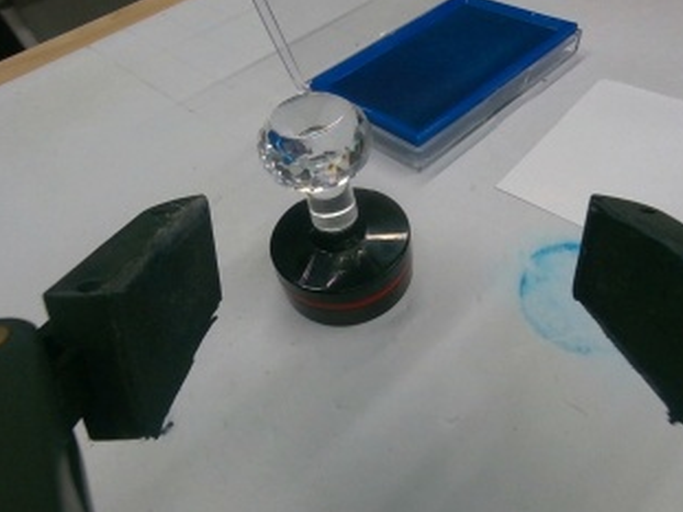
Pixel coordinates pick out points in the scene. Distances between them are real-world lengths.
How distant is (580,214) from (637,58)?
0.436ft

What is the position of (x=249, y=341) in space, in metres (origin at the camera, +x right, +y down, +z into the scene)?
(-0.034, 0.032, 0.181)

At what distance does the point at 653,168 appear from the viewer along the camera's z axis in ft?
0.666

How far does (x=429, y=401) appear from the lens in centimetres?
15.5

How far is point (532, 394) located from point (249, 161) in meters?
0.177

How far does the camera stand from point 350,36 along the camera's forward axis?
32.3 centimetres

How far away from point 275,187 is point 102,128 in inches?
5.28

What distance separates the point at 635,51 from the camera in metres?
0.262

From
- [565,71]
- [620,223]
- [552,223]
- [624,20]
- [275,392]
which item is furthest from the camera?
[624,20]

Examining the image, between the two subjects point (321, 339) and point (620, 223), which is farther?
point (321, 339)

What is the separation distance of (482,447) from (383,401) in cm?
3.4

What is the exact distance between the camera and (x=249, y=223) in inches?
8.74

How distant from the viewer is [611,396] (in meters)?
0.145

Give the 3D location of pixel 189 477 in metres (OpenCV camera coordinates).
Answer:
(-0.047, 0.070, 0.152)

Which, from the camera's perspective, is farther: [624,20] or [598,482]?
[624,20]

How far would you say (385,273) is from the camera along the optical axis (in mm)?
166

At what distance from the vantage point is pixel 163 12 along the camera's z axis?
399 mm

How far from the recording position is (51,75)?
0.352 metres

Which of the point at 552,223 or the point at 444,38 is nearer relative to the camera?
the point at 552,223

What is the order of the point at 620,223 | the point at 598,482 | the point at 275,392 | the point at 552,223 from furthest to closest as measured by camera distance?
the point at 552,223, the point at 275,392, the point at 598,482, the point at 620,223

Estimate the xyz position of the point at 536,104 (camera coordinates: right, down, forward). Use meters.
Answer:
(0.103, -0.080, 0.244)

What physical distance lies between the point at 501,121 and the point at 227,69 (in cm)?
18.4

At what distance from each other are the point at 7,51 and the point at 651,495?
5.859 ft
